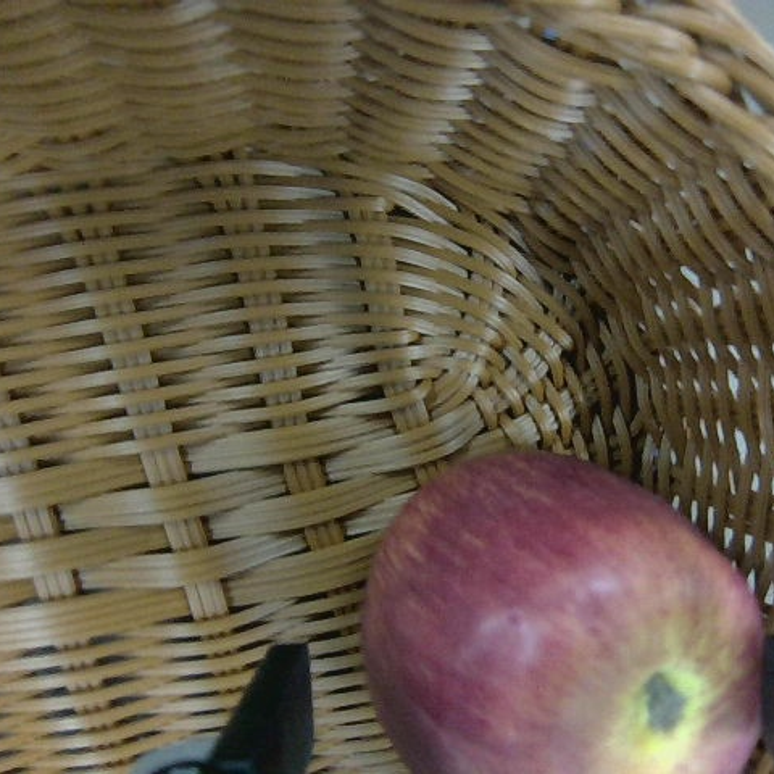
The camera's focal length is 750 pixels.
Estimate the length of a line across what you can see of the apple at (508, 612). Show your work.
Physical size ≈ 8.5 cm
Endpoints: (363, 612), (760, 612)
Size in the image = 760 - 363 = 397 px
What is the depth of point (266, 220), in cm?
17.3
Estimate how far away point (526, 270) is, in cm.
19.1
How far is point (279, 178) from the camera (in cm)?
17.4
